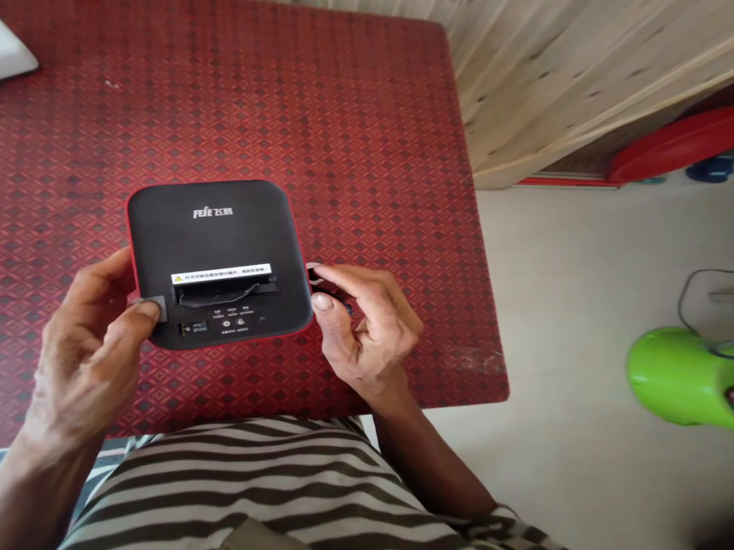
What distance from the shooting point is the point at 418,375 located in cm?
34.2

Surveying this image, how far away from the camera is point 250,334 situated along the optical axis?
15.6 cm

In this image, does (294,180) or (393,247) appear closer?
(294,180)

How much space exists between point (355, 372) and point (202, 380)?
0.16 metres

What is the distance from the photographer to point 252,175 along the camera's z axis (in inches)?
10.48

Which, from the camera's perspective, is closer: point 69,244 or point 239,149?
point 69,244

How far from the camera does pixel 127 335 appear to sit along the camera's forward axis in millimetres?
99

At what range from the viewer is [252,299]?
6.50 inches

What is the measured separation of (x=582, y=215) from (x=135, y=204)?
2.15 metres

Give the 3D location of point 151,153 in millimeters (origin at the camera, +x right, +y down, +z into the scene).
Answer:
(-235, -189, 212)

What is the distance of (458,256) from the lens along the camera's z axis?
392 millimetres

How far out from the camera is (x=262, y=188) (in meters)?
0.17

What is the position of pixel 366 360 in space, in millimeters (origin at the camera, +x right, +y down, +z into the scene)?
(-2, 81, 191)

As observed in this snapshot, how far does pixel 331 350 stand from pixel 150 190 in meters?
0.20

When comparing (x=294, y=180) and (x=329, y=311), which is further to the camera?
(x=294, y=180)

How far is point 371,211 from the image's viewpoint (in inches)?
13.37

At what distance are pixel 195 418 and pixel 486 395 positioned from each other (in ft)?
1.14

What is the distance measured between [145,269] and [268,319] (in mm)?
98

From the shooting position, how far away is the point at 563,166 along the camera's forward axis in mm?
1808

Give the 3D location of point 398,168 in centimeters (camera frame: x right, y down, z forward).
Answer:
(3.7, -18.7, 36.7)

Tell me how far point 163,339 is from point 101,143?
30.4 cm
